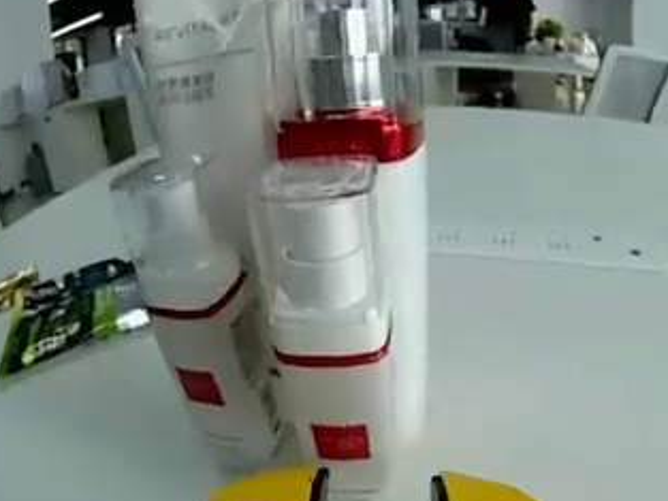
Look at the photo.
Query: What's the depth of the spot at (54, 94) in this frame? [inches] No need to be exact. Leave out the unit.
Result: 123
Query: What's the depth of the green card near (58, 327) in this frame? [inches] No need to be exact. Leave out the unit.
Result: 10
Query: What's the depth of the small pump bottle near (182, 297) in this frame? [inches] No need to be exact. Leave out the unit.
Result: 5
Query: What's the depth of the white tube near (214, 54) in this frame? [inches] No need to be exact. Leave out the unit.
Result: 5
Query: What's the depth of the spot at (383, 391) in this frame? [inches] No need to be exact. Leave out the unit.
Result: 4
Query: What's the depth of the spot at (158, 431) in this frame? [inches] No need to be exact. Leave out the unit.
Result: 7
